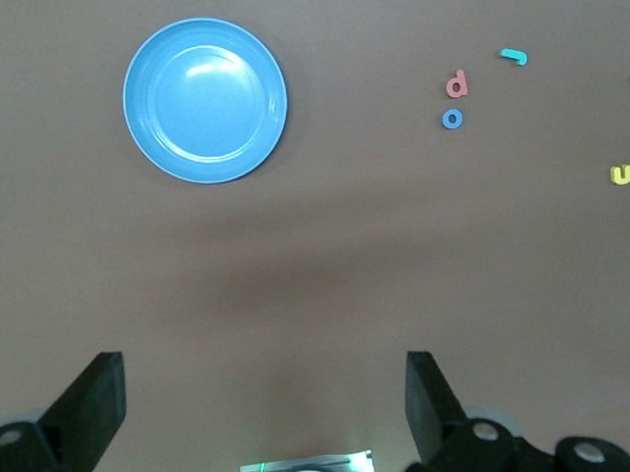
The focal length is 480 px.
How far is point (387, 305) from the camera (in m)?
0.651
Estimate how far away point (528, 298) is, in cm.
65.0
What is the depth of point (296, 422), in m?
0.685
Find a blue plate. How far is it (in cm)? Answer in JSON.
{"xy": [204, 86], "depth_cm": 59.1}
